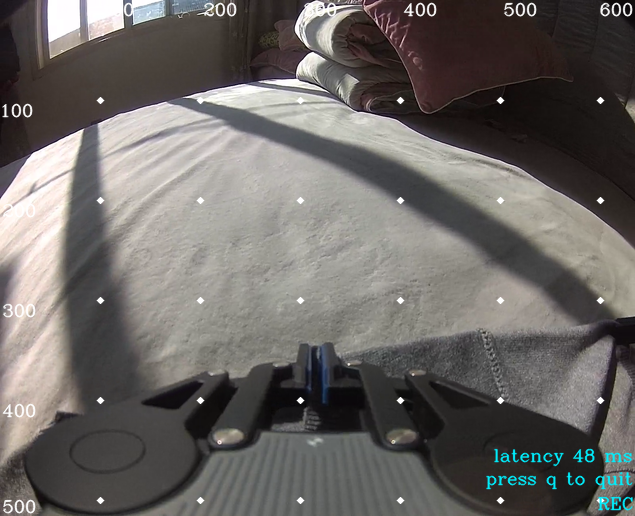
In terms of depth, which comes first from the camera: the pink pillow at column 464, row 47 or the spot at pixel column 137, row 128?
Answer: the pink pillow at column 464, row 47
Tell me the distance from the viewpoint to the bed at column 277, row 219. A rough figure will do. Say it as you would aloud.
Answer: twenty-six centimetres
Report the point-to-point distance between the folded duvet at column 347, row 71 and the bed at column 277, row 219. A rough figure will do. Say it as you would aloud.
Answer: fifty-seven centimetres
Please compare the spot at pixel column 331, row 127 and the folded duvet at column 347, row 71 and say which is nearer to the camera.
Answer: the spot at pixel column 331, row 127
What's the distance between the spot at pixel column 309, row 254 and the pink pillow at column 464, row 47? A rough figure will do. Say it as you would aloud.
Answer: fifty-three centimetres
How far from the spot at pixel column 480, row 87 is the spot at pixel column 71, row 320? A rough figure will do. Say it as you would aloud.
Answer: seventy centimetres
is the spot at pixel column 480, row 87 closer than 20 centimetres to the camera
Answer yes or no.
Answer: no
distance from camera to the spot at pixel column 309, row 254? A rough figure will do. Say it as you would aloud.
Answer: twenty-three centimetres
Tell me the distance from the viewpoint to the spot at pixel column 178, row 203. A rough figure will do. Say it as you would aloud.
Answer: twenty-nine centimetres
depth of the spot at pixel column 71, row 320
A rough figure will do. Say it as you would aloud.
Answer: seventeen centimetres
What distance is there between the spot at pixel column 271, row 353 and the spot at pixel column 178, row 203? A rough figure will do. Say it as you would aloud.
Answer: twenty-one centimetres
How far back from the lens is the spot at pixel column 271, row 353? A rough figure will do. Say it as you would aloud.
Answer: seventeen centimetres
